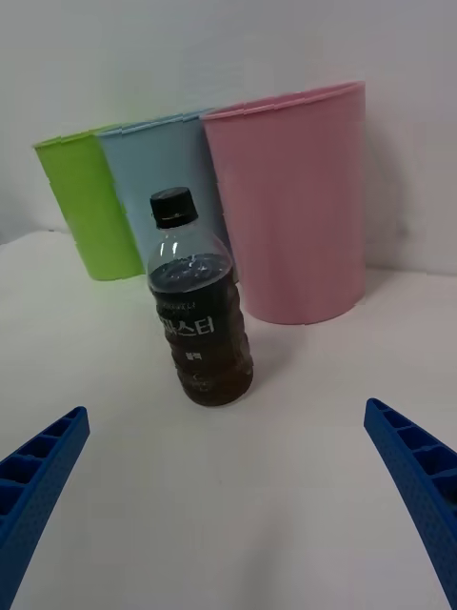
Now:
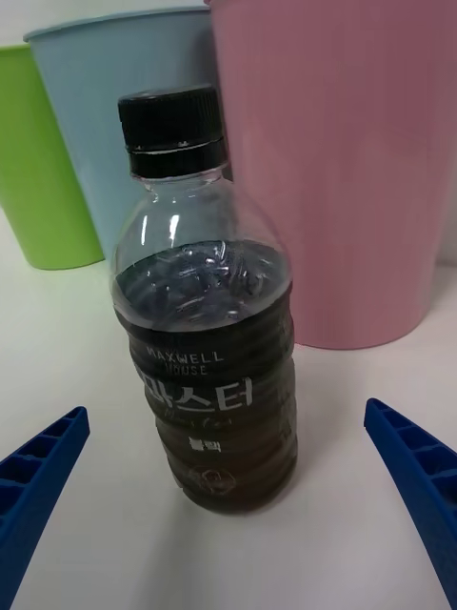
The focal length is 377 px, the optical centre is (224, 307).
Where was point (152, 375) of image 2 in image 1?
[166, 317]
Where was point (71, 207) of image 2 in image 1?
[120, 235]
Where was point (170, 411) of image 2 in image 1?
[175, 336]
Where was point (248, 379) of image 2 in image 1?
[209, 317]
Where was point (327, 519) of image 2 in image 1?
[265, 408]
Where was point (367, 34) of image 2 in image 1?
[282, 143]
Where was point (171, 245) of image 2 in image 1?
[174, 256]
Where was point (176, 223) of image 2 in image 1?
[176, 246]
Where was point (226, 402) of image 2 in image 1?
[201, 329]
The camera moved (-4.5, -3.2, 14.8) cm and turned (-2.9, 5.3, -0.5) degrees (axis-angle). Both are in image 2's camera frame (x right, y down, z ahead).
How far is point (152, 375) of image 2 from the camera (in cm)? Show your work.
Same point in image 1: (166, 317)
Lens distortion: small
Corrected for the turn = (166, 317) rotated by (2.9, -5.3, 0.5) degrees = (130, 297)
Shift in y = 297 - 375 = -78 px
Pixels from centre = 297 - 307 = -10 px
Depth = (focal length * move down - pixels from centre * move ahead) / shift = (377 * (-3.2) - (-10) * 14.8) / (-78) = (-1206.4 - (-148)) / (-78) = -1058.4 / (-78) = 13.6 cm
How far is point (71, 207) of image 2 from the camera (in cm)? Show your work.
Same point in image 1: (120, 235)
Lens distortion: small
Corrected for the turn = (120, 235) rotated by (2.9, -5.3, 0.5) degrees = (81, 211)
Shift in x = 81 - 71 = 10 px
Pixels from centre = 81 - 224 = -143 px
Depth = (focal length * move right - pixels from centre * move ahead) / shift = (377 * (-4.5) - (-143) * 14.8) / 10 = (-1696.5 - (-2116.4)) / 10 = 419.9 / 10 = 42.0 cm
